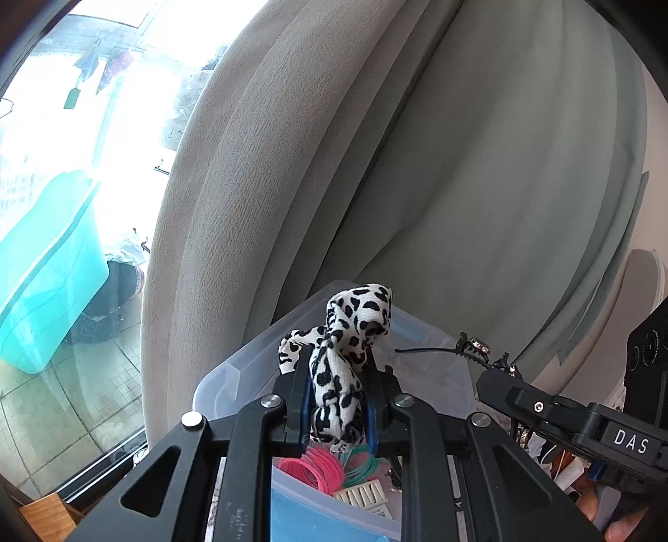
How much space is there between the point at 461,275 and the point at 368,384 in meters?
0.41

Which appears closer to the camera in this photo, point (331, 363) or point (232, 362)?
point (331, 363)

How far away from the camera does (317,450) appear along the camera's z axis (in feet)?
0.72

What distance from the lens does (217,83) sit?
0.386 ft

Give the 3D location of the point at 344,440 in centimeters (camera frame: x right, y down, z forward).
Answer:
(0.3, 5.3, 7.7)

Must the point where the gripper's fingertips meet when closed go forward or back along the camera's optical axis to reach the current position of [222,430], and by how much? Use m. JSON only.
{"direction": "back", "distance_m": 0.063}

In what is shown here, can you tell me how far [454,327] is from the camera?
1.587 feet

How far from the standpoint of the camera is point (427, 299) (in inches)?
18.52

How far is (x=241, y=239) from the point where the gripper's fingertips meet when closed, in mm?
96

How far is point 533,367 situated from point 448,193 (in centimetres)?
44.5

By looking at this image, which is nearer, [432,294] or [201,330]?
[201,330]

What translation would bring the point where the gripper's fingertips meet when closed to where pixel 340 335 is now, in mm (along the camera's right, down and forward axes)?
(3, -16, -35)

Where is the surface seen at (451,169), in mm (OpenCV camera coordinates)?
(202, -203, 377)

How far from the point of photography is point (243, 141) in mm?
133

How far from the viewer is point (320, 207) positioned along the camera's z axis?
1.368 feet

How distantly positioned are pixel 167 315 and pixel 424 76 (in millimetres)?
527

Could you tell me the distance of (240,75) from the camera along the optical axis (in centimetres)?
11.7

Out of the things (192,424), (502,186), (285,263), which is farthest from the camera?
(502,186)

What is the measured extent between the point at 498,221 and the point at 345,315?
0.41 metres

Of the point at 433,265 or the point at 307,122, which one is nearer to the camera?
the point at 307,122

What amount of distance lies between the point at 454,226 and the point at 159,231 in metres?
0.42

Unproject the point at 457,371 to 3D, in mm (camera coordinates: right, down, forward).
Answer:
(152, 104, 279)

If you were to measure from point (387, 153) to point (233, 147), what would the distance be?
0.34 meters

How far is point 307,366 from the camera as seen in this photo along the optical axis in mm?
99

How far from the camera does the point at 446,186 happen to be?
15.17 inches

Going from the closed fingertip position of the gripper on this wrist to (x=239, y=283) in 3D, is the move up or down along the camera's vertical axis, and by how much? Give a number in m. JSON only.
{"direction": "up", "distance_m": 0.038}

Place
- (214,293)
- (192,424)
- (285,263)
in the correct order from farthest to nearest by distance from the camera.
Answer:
1. (285,263)
2. (214,293)
3. (192,424)
